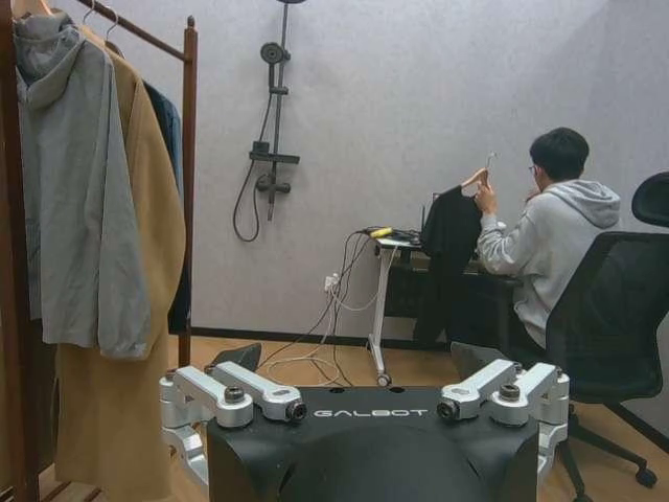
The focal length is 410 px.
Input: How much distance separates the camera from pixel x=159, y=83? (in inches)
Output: around 87.4 in
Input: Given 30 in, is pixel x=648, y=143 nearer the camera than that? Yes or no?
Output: no
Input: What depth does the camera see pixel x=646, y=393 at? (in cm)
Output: around 142.9 cm
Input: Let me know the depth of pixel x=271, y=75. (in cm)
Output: around 217.2 cm
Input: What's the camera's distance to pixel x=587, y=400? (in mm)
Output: around 1385 mm
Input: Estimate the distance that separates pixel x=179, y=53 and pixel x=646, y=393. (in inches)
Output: around 78.9 in
